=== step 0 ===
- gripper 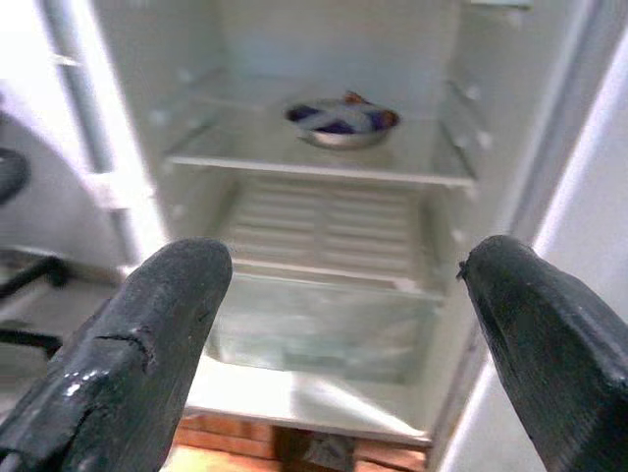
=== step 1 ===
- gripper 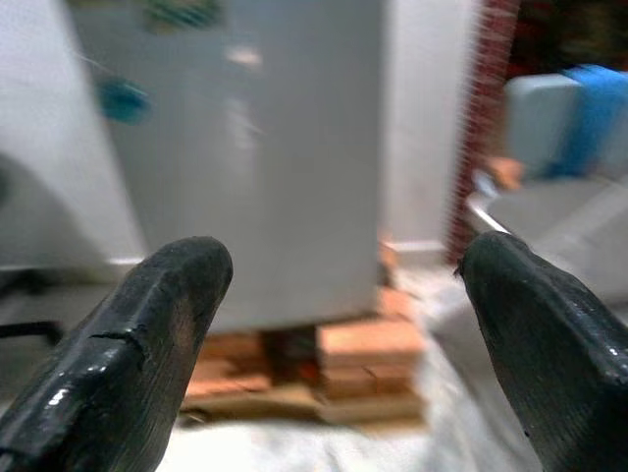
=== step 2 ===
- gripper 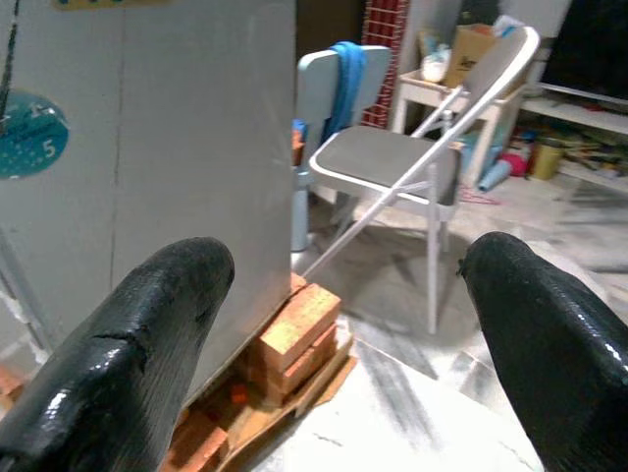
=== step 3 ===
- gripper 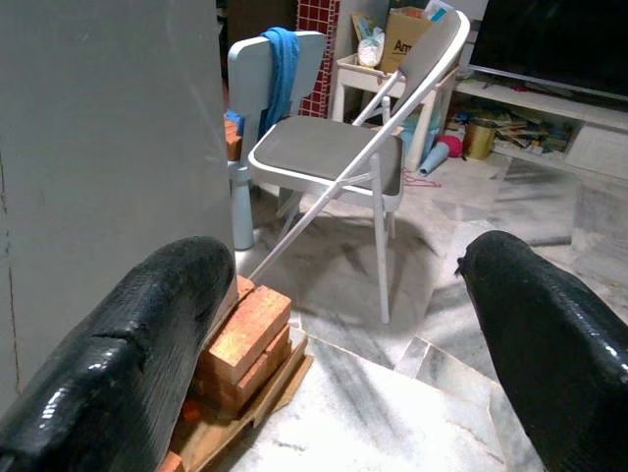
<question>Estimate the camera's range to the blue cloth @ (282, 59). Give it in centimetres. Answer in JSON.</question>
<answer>{"value_cm": 99.0}</answer>
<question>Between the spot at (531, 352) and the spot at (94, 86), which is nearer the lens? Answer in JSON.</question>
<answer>{"value": "spot at (531, 352)"}</answer>
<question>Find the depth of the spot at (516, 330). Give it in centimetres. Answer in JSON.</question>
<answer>{"value_cm": 7.8}</answer>
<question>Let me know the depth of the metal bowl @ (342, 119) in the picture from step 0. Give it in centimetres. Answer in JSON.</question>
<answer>{"value_cm": 51.7}</answer>
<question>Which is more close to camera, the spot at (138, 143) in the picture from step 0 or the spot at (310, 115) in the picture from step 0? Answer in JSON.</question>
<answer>{"value": "spot at (138, 143) in the picture from step 0"}</answer>
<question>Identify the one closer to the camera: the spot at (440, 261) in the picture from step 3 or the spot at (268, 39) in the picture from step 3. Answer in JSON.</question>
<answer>{"value": "spot at (268, 39) in the picture from step 3"}</answer>
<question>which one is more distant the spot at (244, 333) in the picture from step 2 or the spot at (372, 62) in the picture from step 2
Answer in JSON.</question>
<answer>{"value": "spot at (372, 62) in the picture from step 2"}</answer>
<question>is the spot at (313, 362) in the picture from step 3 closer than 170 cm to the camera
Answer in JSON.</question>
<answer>{"value": true}</answer>
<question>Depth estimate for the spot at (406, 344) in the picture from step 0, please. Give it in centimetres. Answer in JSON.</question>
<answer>{"value_cm": 62.0}</answer>
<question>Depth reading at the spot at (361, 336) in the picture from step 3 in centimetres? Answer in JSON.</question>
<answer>{"value_cm": 103.0}</answer>
